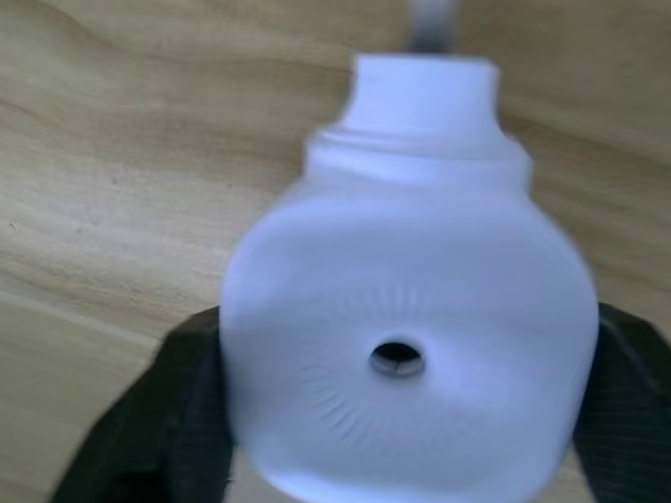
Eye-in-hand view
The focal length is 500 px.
In camera coordinates, point (273, 130) has a depth of 0.107 meters.
Straight-line distance, point (399, 419) to point (330, 489): 0.017 meters.
Point (576, 126) is at a depth of 0.094 meters.
distance from point (273, 130) to point (21, 171) is roughly 0.063 meters
The depth at point (21, 171) is 0.121 meters.
The depth at point (399, 419) is 0.079 meters.
